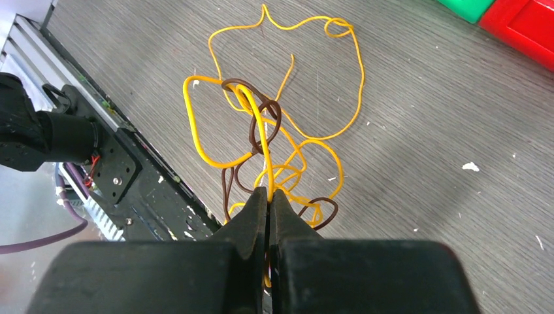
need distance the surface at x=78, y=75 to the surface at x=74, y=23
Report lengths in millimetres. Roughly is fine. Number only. 83
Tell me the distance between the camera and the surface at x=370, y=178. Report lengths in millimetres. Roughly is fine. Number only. 241
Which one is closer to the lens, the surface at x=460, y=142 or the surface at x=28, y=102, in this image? surface at x=460, y=142
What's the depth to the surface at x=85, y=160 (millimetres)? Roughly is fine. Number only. 369
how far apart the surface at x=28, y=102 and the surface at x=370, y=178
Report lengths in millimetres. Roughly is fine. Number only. 366
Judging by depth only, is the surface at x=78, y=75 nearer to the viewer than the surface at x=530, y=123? no
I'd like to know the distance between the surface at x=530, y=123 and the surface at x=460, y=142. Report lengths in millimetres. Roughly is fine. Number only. 44
